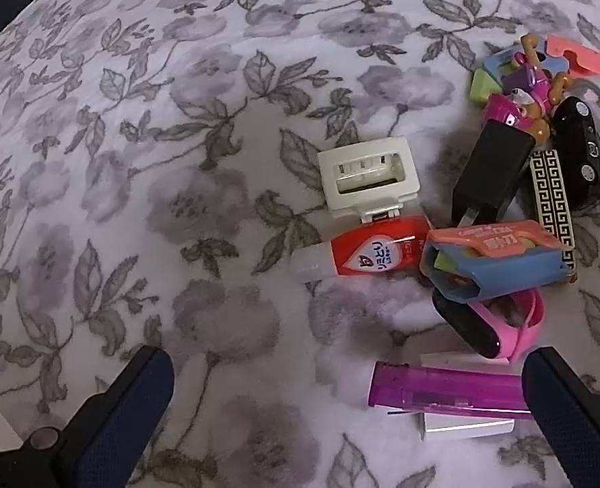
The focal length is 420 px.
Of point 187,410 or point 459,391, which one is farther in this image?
point 187,410

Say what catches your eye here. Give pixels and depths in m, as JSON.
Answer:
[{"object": "purple lighter", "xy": [442, 387], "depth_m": 0.157}, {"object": "red glue tube", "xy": [368, 253], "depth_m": 0.204}, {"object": "grey floral cloth", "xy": [186, 147], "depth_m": 0.279}, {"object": "black car key", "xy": [583, 150], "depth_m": 0.193}, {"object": "small white block", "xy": [472, 427], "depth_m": 0.166}, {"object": "black charger", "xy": [492, 172], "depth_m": 0.190}]

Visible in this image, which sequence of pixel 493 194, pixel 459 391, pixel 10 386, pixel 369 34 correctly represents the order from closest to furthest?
pixel 459 391
pixel 493 194
pixel 10 386
pixel 369 34

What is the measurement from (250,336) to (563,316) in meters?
0.170

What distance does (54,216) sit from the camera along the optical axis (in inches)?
10.96

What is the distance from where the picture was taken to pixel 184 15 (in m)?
0.355

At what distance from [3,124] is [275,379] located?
0.395m

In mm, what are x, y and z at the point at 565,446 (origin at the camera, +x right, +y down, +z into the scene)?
(61, 49, 75)

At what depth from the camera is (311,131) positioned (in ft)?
0.869

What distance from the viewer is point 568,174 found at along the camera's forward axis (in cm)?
19.9

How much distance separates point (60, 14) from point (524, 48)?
1.821 feet

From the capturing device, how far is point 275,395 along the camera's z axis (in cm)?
20.3

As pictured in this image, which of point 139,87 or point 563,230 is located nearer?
point 563,230

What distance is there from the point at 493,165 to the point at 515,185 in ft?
0.068

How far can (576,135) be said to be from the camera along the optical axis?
7.89 inches

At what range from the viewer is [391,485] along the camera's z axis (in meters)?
0.174

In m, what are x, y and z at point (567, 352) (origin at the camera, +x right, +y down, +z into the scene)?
(0.140, 0.059, 0.181)

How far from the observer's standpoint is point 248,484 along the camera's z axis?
7.29 inches
